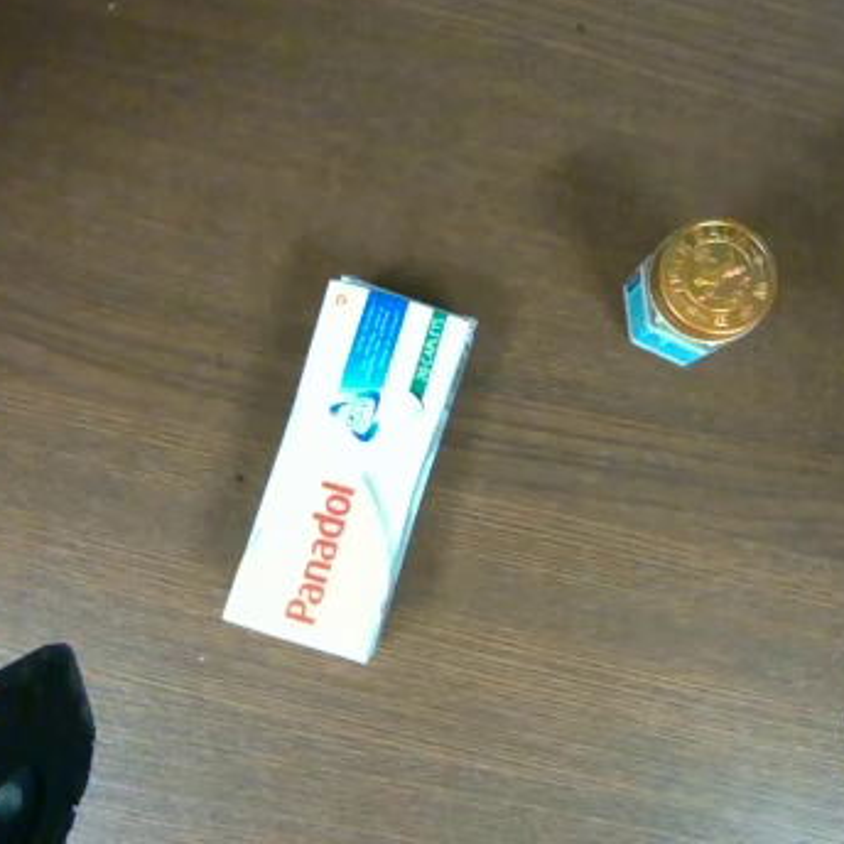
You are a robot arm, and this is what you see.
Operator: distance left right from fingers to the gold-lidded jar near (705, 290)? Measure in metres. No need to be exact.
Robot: right: 0.07 metres
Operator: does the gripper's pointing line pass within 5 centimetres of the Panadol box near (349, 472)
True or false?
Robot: false
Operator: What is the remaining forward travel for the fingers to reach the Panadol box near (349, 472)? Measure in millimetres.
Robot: 156 millimetres
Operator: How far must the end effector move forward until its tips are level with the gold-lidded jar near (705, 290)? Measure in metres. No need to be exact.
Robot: 0.17 metres
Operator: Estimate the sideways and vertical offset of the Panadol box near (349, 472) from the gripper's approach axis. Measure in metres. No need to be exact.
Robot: left: 0.04 metres, down: 0.06 metres
